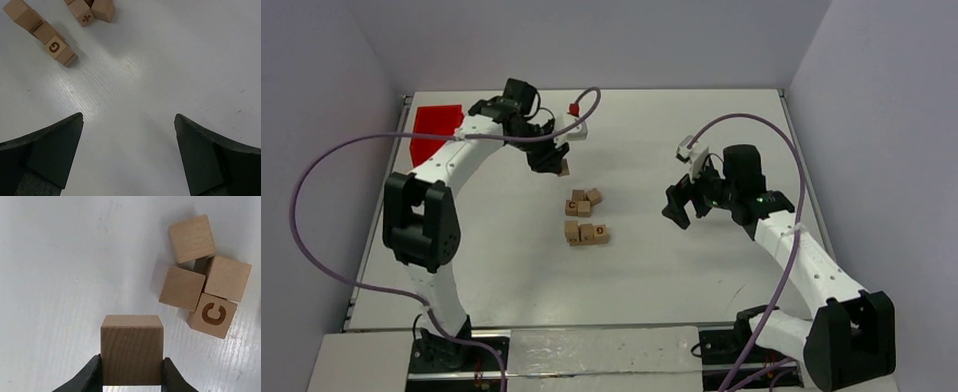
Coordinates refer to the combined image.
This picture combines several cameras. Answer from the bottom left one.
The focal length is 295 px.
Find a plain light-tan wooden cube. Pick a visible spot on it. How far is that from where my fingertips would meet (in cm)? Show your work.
Where the fingertips would meet: pixel (132, 362), depth ≈ 14.9 cm
Plain light-tan wooden cube: pixel (130, 349), depth ≈ 14.3 cm
Ahead = object depth − fingertip depth = 14.3 − 14.9 = -0.6 cm
Right of the fingertips ≈ -0.1 cm
Down from the fingertips ≈ -0.7 cm
Distance = √(ahead² + right² + down²) = √((-0.6)² + (-0.1)² + (-0.7)²) = 0.9 cm
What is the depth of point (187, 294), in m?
0.23
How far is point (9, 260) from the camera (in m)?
0.26
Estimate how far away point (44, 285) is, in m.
0.26
